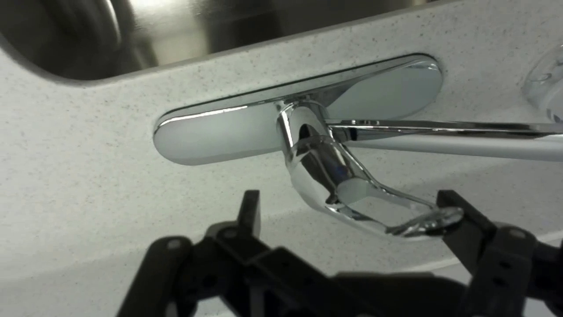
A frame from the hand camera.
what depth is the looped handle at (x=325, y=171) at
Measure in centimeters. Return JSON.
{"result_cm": 19.9}

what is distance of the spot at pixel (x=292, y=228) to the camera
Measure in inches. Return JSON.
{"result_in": 14.4}

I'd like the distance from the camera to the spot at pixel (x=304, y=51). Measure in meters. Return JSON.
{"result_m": 0.251}

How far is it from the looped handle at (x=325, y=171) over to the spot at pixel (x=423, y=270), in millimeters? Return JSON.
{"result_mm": 190}

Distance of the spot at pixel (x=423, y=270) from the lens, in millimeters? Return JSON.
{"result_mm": 316}

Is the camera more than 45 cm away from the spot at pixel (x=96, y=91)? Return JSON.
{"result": false}

